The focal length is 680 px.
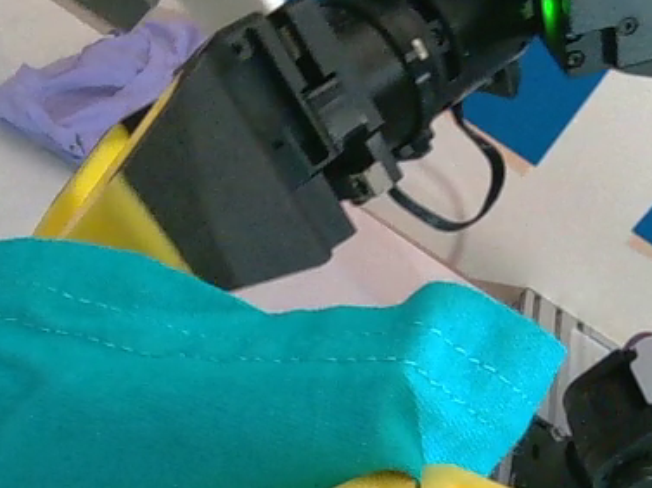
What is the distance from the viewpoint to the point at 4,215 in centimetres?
49.5

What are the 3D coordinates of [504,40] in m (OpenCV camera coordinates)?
(0.065, -0.075, 0.244)

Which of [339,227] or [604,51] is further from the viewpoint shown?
[604,51]

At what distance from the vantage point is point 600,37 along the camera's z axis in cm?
22.4

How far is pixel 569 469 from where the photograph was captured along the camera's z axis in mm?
463

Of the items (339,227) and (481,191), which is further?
(481,191)

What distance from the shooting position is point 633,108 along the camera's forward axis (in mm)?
635

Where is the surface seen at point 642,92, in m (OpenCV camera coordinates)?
(0.305, -0.147, 0.626)

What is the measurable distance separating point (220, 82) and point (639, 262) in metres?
0.647

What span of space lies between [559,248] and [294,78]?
24.00 inches

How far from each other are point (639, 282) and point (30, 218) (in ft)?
1.939

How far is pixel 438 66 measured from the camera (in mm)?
230

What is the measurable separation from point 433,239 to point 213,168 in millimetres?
620

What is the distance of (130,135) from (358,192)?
3.12 inches

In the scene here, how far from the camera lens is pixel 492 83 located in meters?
0.261

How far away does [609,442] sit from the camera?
1.349ft

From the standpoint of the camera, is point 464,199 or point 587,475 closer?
point 587,475

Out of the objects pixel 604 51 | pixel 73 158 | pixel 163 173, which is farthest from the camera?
pixel 73 158

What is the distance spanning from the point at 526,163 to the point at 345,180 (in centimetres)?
53.7

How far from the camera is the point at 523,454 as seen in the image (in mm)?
528

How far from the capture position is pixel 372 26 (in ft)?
0.733

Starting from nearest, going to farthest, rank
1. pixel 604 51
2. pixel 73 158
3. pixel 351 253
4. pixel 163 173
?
1. pixel 163 173
2. pixel 604 51
3. pixel 73 158
4. pixel 351 253

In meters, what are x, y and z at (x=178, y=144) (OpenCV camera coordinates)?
(-0.034, -0.023, 0.166)
